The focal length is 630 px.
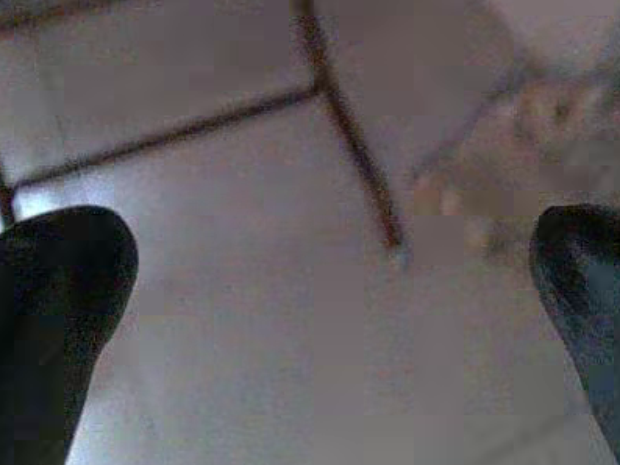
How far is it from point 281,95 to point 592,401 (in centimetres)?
80.3

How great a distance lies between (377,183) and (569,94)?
303mm

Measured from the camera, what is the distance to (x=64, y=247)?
0.082 meters

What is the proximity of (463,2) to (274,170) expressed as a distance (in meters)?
0.404

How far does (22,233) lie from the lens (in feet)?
0.272

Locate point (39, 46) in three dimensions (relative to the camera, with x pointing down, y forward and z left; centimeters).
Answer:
(-28.5, 94.4, 41.2)

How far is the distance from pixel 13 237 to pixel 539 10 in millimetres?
964

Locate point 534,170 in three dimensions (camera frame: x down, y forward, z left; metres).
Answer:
(-0.083, 0.840, -0.301)

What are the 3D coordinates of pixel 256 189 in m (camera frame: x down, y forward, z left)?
(-0.058, 0.839, 0.070)

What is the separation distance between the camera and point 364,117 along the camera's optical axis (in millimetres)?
877

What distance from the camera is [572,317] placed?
0.093 metres

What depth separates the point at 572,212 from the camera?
0.094 metres

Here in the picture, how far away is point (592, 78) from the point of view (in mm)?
889

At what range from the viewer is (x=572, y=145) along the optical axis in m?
0.844

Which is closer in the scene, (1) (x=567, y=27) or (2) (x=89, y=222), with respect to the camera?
(2) (x=89, y=222)

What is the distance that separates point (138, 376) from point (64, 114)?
38.7cm

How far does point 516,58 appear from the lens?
2.969 feet

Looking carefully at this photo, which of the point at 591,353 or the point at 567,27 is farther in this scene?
the point at 567,27

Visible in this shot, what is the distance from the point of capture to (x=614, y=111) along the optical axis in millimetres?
849
